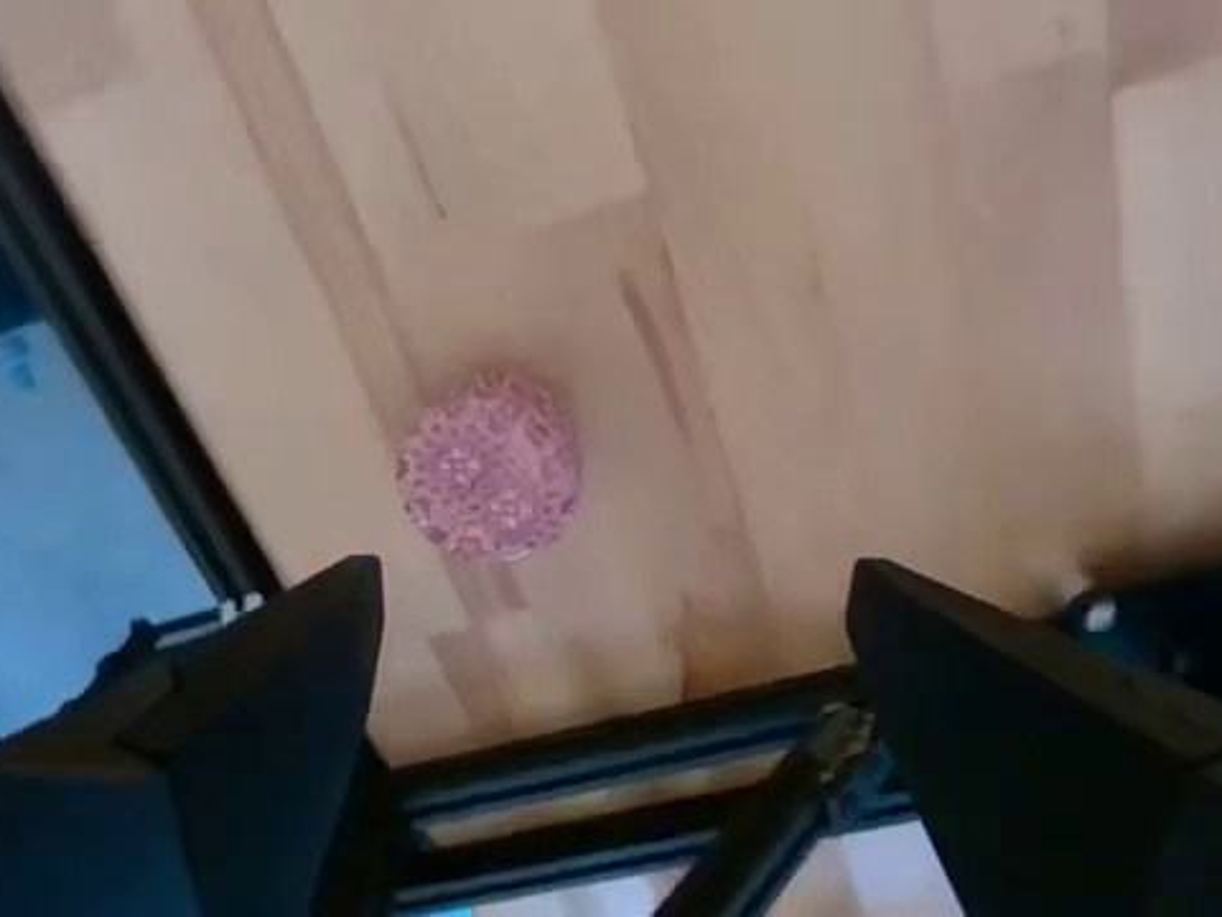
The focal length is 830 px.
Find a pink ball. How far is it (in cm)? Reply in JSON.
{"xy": [490, 469], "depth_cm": 27.3}
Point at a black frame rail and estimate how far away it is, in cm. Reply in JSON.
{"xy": [72, 304], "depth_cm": 29.4}
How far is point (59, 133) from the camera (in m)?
0.276
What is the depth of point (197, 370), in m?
0.308
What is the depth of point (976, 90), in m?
0.252
